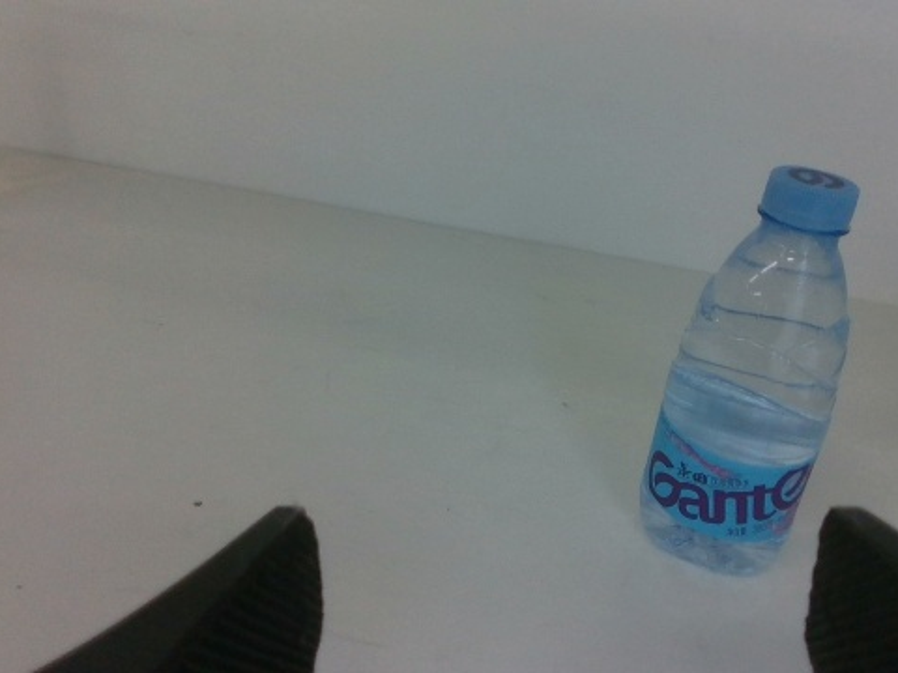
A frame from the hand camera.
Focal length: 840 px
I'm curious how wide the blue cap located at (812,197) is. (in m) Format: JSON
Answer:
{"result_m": 0.029}
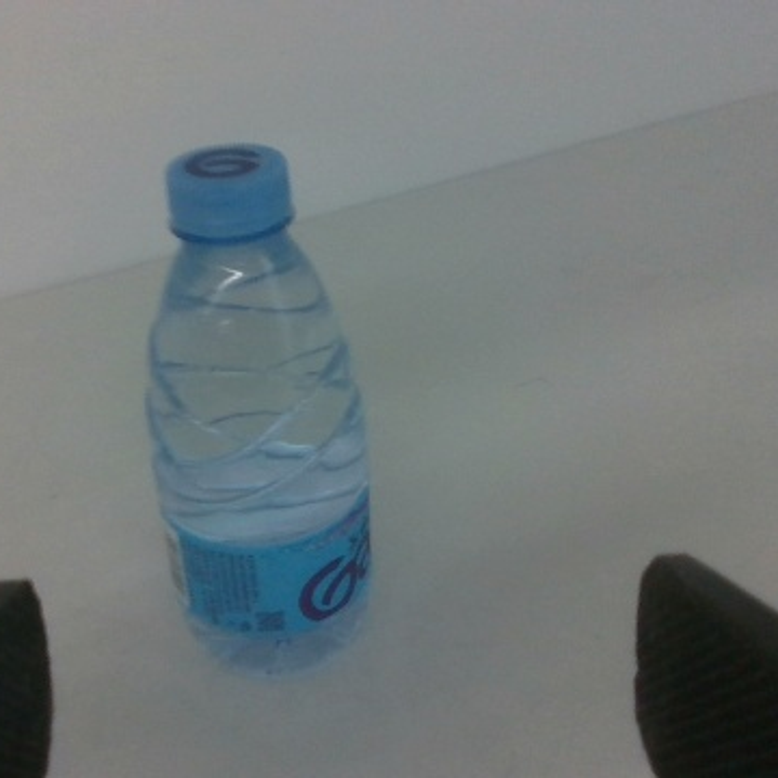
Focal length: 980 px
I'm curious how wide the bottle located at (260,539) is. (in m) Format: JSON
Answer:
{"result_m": 0.061}
